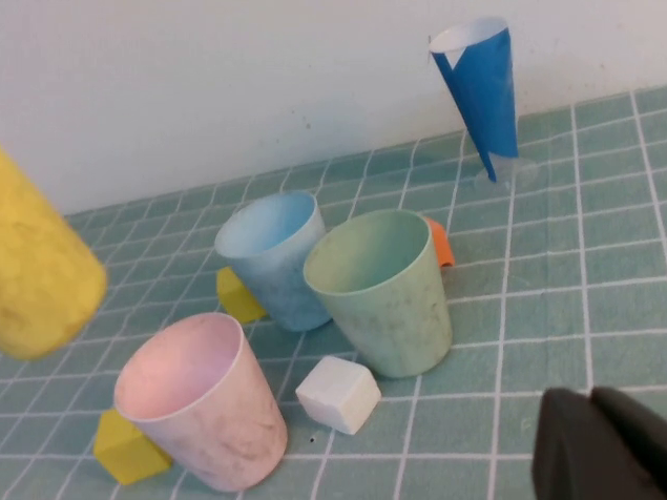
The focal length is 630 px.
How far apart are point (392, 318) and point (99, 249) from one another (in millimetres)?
504

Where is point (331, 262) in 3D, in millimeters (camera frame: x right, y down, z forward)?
(-1, 8, 409)

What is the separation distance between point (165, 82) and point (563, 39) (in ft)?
1.35

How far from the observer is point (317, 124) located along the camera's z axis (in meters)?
0.69

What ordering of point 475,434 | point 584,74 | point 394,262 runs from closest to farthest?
point 475,434 → point 394,262 → point 584,74

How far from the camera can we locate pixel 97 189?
844mm

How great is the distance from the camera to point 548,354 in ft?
1.25

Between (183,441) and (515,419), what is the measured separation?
0.597 feet

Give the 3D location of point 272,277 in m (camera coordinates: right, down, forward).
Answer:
(-0.042, 0.019, 0.438)

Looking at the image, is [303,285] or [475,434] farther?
[303,285]

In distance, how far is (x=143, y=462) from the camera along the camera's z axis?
1.352 feet

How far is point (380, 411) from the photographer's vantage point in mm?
392

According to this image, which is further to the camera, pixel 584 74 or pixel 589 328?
pixel 584 74

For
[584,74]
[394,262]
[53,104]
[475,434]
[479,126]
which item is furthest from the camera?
[53,104]

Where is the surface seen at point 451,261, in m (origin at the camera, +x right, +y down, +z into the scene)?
(0.088, 0.008, 0.478)

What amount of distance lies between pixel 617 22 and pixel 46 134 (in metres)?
0.66

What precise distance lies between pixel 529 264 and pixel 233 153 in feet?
1.34

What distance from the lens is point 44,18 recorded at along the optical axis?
69.2cm

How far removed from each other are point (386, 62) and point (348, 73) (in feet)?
0.13

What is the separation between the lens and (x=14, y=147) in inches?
32.85

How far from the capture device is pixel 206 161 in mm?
764

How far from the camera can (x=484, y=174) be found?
1.854 ft
